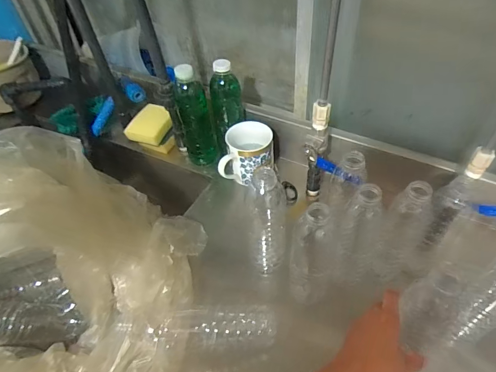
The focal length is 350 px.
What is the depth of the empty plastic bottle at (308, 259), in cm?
50.1
